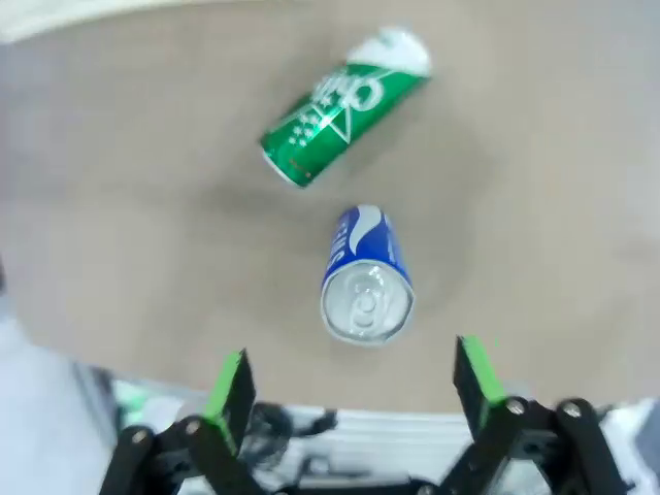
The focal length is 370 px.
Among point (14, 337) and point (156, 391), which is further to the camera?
point (14, 337)

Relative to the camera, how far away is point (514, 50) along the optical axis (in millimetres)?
256

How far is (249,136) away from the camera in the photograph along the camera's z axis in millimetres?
298

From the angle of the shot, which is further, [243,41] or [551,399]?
[551,399]

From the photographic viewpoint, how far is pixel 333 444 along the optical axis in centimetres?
59.9

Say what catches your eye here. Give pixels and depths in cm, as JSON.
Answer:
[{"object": "blue can", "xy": [366, 272], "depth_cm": 19.2}, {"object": "green can", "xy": [342, 108], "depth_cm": 23.8}]

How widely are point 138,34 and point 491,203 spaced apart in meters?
0.355

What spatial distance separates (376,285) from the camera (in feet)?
0.634

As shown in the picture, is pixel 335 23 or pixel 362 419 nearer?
pixel 335 23

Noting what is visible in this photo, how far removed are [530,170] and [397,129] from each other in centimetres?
12.4

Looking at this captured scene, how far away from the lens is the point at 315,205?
315 mm

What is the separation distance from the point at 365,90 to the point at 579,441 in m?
0.228

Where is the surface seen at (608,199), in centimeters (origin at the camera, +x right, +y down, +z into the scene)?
(26.9, -5.3, 29.0)

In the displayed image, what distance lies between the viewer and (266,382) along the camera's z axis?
0.383 m

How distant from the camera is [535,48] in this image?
0.253m

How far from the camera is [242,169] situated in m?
0.308

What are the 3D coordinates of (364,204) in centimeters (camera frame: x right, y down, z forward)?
(2.7, -4.1, 31.1)

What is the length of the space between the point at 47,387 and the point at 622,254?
2.047m
